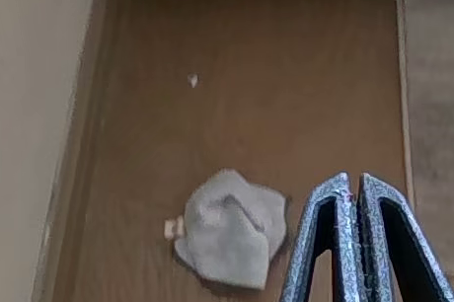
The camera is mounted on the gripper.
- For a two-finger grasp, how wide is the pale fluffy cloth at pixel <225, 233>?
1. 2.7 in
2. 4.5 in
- 2.
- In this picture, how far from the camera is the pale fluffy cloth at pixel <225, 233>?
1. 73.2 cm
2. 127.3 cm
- 1.
